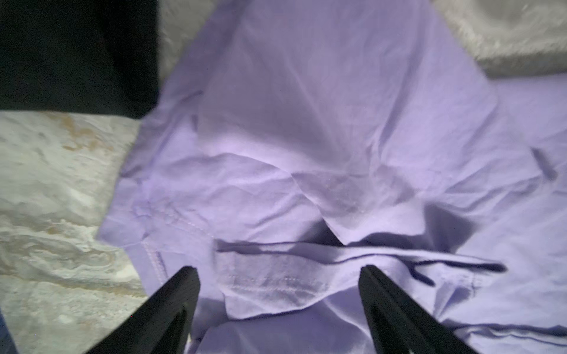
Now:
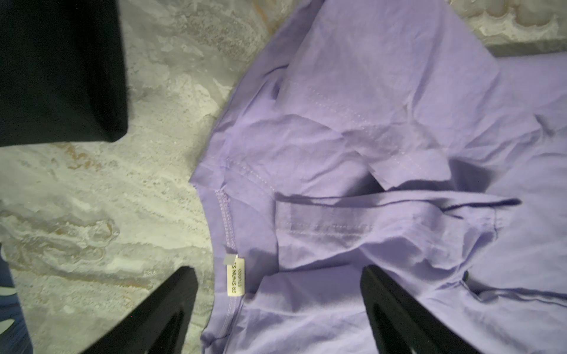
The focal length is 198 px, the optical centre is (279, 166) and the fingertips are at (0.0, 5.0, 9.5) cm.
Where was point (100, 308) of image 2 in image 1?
[106, 318]
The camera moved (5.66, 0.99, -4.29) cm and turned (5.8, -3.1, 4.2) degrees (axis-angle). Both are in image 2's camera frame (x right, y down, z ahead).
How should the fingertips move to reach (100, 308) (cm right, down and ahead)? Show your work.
Same point in image 1: (106, 318)
Lens distortion: small
With the camera's turn undone = (106, 318) rotated by (-5.8, 3.1, -4.2) degrees = (122, 358)
Shift in y = 358 - 308 = 50 px
Pixels from centre = 358 - 166 = 192 px
Depth = (focal length × move down - pixels from centre × move ahead) / shift = (198 × 0.99 - 192 × (-4.29)) / 50 = (196.02 - (-823.68)) / 50 = 1019.7 / 50 = 20.4 cm
Right of the camera ≈ -18.5 cm
Down from the camera ≈ 13.7 cm
Offset = (right, down, depth) - fingertips = (-18.5, 13.7, 20.4) - (0.0, 5.0, 9.5) = (-18.5, 8.7, 10.9) cm
Between the fingers? no
